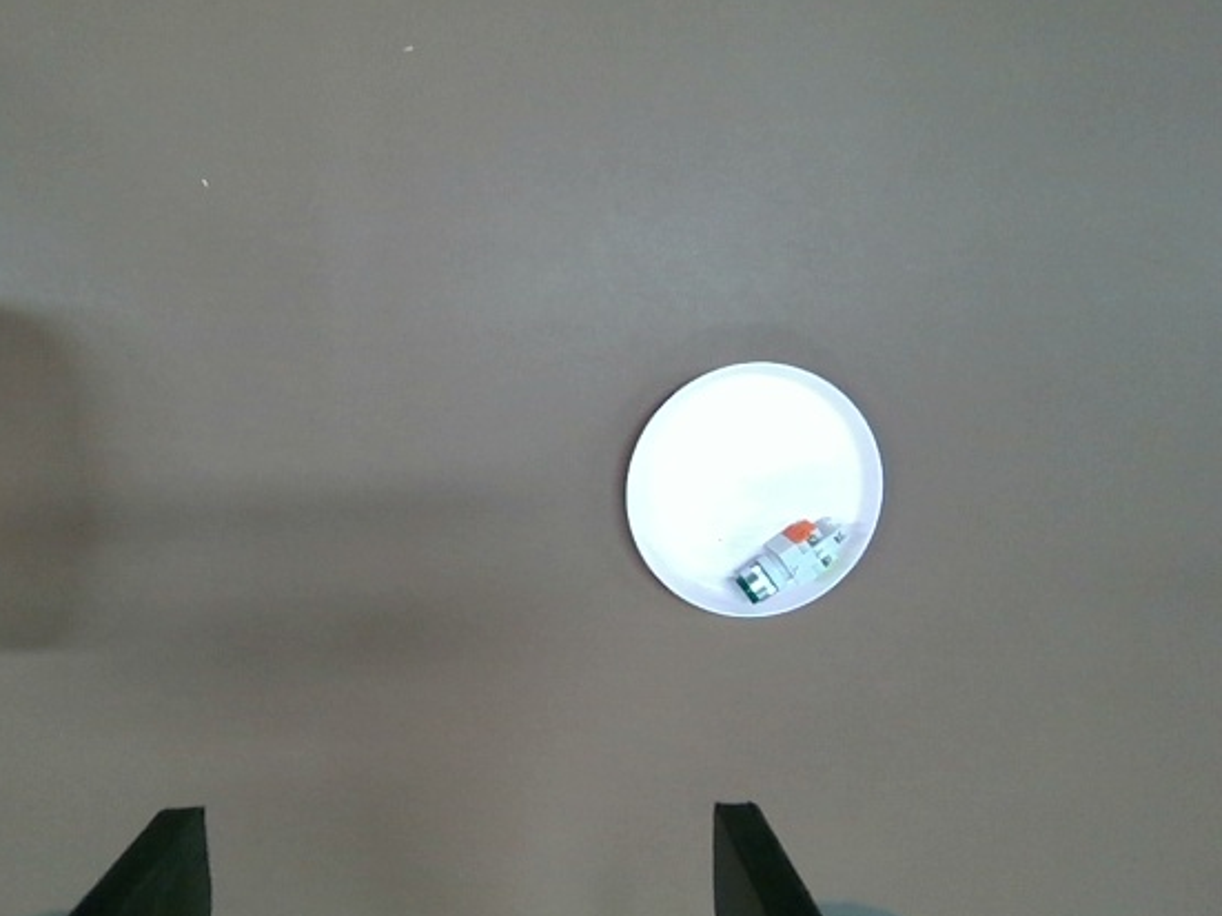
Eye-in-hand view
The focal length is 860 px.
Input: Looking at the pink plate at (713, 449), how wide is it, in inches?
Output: About 7.4 inches across.
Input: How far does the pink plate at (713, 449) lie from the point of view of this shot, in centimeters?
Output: 62.1 centimeters, roughly.
